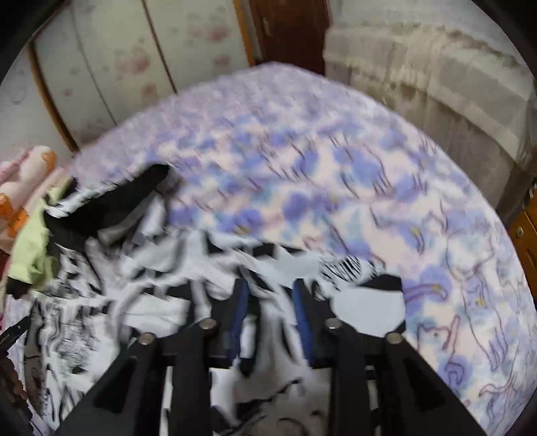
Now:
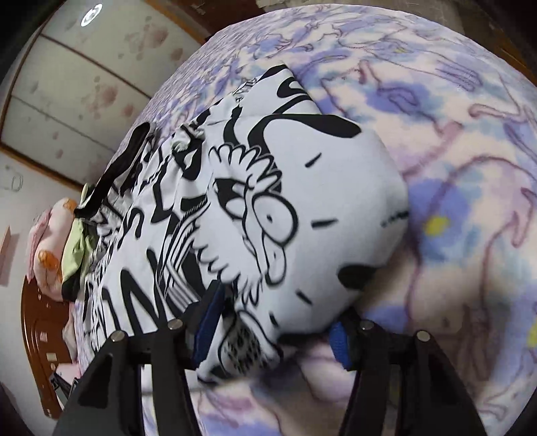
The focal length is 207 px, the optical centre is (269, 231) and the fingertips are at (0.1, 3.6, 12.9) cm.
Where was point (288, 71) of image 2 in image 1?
[402, 296]
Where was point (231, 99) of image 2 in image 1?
[316, 267]
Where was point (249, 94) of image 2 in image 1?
[349, 294]
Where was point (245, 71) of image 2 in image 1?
[342, 220]
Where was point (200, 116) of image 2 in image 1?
[259, 248]
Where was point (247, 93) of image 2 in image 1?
[347, 288]
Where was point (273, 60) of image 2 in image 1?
[383, 243]
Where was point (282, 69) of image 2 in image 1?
[398, 290]
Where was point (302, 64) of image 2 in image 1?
[411, 281]
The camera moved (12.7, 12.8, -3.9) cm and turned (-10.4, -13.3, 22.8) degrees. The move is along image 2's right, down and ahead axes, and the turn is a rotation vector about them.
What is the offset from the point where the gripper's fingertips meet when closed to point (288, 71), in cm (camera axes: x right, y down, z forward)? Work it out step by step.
In image 1: (402, 296)
Lens distortion: too large to triangulate
Estimated depth ~ 14.9 cm
Right of the camera ~ 1.8 cm
Down from the camera ~ -14.9 cm
From the fingertips = (right, down, depth) - fingertips = (1.8, -14.9, 14.9) - (0.1, 3.6, 12.9) = (1.7, -18.5, 2.0) cm
Between the fingers? no
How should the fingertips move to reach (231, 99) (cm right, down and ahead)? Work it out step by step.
In image 1: (316, 267)
Lens distortion: large, but it mostly cancels out here
Without the rotation = (316, 267) rotated by (10.4, 13.3, -22.8) degrees = (373, 199)
Parallax in x = 373 - 231 = 142 px
Pixels from centre = 373 - 269 = 104 px
Depth = (focal length * move right - pixels from centre * move ahead) / parallax = (207 * 12.7 - 104 * (-3.9)) / 142 = (2628.9 - (-405.6)) / 142 = 3034.5 / 142 = 21.4 cm
Right of the camera ~ -4.7 cm
Down from the camera ~ -16.3 cm
From the fingertips = (right, down, depth) - fingertips = (-4.7, -16.3, 21.4) - (0.1, 3.6, 12.9) = (-4.8, -19.9, 8.5) cm
Between the fingers? no
